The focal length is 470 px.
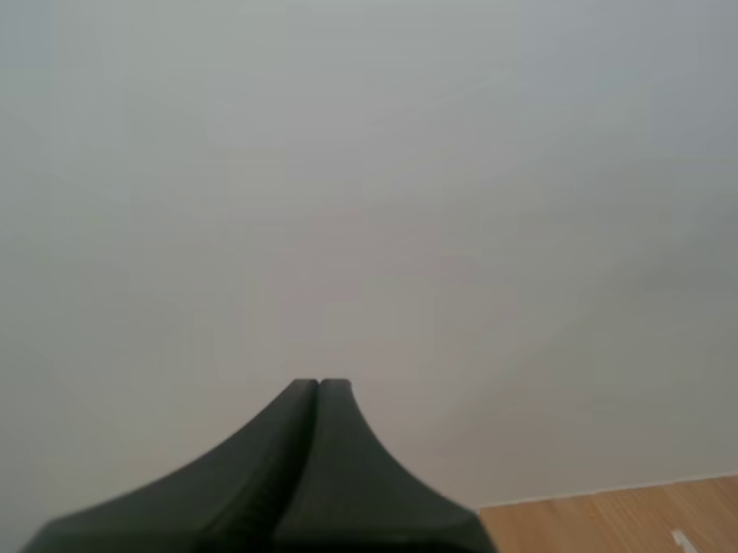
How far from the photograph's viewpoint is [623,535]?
48.1cm

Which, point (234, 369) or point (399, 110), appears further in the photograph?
point (234, 369)

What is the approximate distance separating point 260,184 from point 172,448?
0.290 m

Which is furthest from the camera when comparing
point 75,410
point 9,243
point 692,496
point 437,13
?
point 692,496

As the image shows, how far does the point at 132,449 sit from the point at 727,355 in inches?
23.53

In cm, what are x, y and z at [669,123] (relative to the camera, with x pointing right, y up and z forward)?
(22.8, 11.7, 35.5)

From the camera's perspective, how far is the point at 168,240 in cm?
37.4

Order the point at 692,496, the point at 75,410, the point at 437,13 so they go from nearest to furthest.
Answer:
1. the point at 437,13
2. the point at 75,410
3. the point at 692,496

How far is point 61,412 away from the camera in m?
0.444

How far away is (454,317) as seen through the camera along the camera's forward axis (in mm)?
420

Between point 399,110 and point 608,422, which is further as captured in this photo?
point 608,422

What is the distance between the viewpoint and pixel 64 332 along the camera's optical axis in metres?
0.406

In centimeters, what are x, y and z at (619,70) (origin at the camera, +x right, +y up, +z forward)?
(18.0, 14.8, 33.6)

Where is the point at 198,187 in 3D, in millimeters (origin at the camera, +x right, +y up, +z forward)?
(-129, 67, 357)

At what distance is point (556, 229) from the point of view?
1.273ft

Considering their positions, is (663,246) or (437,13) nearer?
(437,13)

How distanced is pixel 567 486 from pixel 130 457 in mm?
473

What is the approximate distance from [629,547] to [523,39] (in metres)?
0.487

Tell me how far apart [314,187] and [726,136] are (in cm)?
32.1

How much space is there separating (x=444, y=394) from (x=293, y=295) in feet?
0.590

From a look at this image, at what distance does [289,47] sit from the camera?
31.9 cm

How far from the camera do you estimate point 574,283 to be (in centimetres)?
41.2

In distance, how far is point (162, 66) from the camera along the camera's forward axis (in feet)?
1.051
